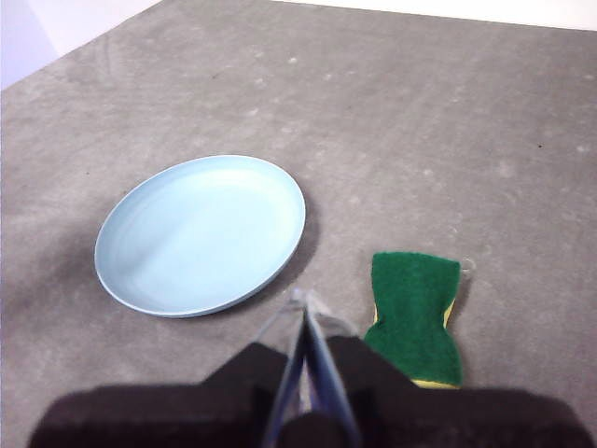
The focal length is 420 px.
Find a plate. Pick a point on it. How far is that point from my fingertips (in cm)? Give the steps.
Where the fingertips would meet: pixel (305, 304), depth ≈ 13.4 cm
Plate: pixel (206, 232), depth ≈ 41.9 cm
Forward = object depth - fingertip depth = 41.9 - 13.4 = 28.5 cm
Right of the fingertips ≈ -9.9 cm
Down from the fingertips ≈ -1.6 cm
Distance = sqrt(forward^2 + right^2 + down^2) = sqrt(28.5^2 + (-9.9)^2 + (-1.6)^2) = 30.2 cm
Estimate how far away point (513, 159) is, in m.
0.44
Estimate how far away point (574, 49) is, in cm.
56.8
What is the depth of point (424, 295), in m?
0.30
